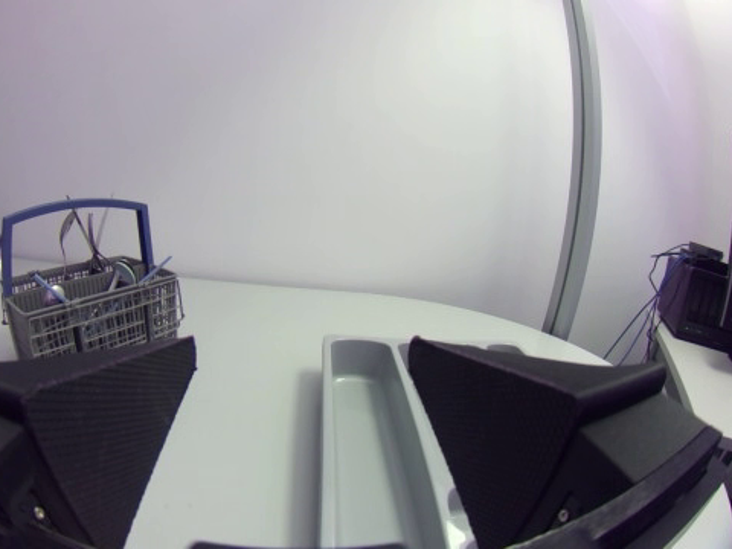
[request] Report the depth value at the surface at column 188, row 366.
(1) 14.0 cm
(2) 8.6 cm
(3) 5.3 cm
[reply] 2
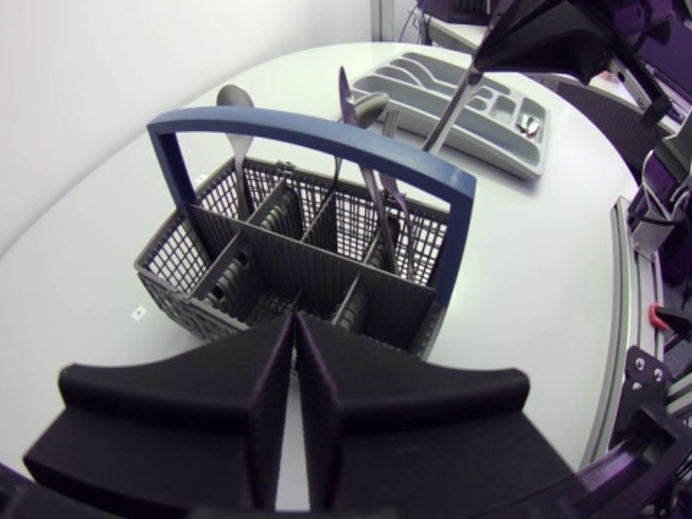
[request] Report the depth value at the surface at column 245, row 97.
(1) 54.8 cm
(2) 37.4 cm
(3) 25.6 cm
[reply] 3
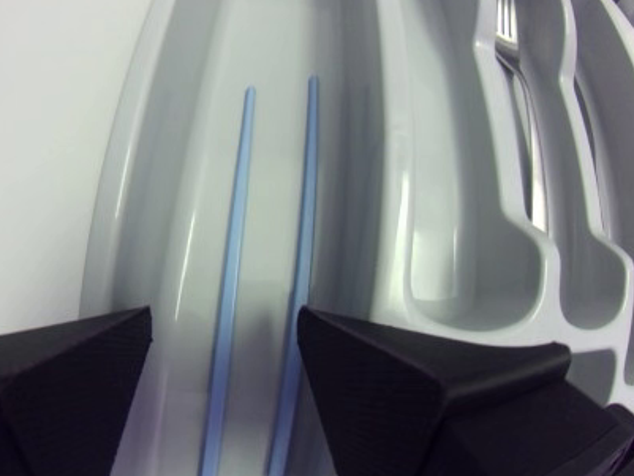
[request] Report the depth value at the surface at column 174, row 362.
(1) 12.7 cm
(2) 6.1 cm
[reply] 1
